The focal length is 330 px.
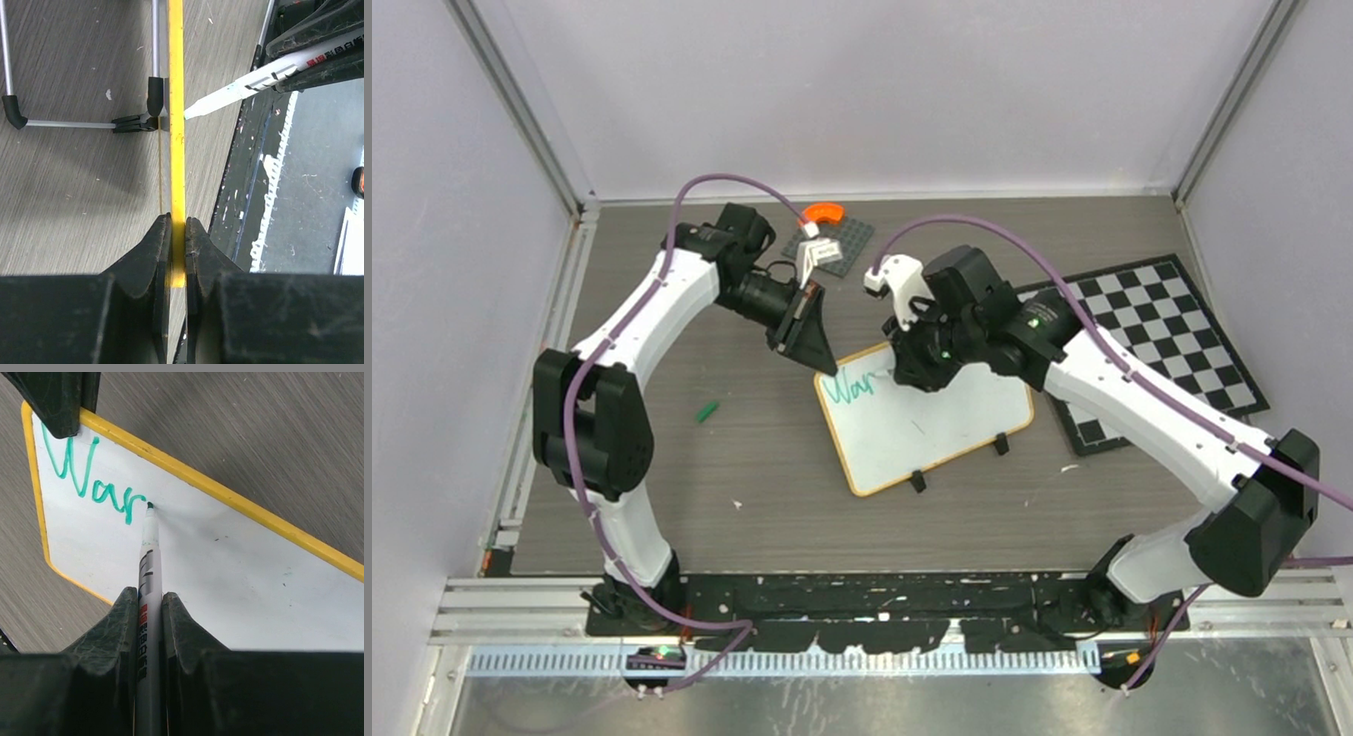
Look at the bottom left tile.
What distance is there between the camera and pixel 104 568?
0.831ft

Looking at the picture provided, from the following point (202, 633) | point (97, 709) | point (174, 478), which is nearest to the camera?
point (97, 709)

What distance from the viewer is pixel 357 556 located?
340 mm

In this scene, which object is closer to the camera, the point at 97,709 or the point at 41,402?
the point at 97,709

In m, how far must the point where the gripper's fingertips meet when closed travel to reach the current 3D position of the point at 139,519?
0.060

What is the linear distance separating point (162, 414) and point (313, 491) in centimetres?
16.8

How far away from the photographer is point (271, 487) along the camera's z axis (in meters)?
0.334

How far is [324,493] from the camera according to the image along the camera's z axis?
334 millimetres

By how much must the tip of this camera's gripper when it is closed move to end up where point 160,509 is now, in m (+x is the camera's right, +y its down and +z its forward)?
(0.002, -0.044, 0.028)

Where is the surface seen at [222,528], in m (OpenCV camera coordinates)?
(0.020, -0.013, 0.170)

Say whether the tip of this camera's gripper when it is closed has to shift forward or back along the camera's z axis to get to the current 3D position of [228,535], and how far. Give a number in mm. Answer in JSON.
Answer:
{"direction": "forward", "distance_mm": 24}

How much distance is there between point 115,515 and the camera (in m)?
0.198

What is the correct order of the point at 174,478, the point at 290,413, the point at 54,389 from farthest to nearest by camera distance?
the point at 290,413
the point at 174,478
the point at 54,389

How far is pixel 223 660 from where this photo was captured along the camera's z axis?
1.47 inches

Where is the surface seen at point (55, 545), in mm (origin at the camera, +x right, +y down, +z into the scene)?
(-103, -7, 260)

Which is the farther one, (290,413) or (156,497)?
(290,413)

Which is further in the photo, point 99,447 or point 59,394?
point 99,447

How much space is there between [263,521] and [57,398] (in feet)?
0.351

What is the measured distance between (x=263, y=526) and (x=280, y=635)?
0.297 feet

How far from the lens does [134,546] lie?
0.703ft

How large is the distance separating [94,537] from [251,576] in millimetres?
111

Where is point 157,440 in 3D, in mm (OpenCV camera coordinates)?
(-25, -115, 330)

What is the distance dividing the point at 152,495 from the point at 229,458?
0.601 ft

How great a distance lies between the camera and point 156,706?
0.092 metres

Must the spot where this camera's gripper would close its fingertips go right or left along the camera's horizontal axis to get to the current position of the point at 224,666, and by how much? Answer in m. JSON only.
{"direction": "right", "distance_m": 0.019}

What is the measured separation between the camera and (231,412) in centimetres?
32.6

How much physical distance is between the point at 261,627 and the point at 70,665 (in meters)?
0.194
